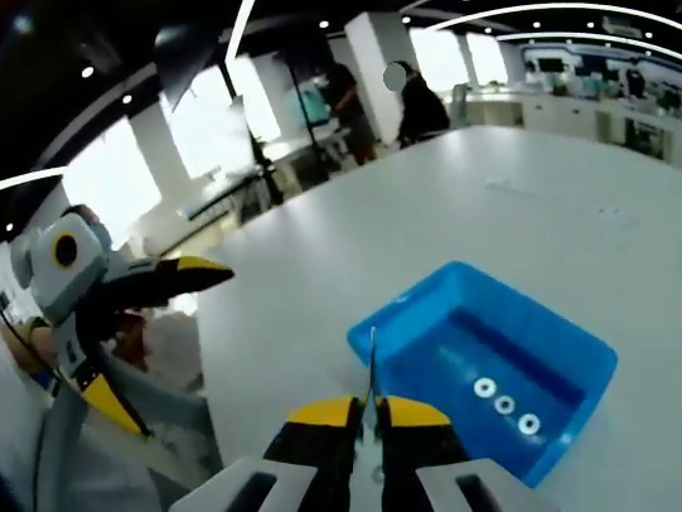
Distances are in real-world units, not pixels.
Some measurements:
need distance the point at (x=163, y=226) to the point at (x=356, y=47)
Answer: 12.6 feet
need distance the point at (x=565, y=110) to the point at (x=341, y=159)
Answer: 6.9 feet
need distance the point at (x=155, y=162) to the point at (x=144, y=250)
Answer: 4.3 feet
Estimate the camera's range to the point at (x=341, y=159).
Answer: 7.5 feet
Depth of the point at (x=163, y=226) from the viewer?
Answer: 11.2 feet
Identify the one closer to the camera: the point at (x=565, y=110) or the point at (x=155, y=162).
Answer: the point at (x=565, y=110)
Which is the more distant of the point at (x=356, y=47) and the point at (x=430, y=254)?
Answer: the point at (x=356, y=47)
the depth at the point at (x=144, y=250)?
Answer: 10.8 feet
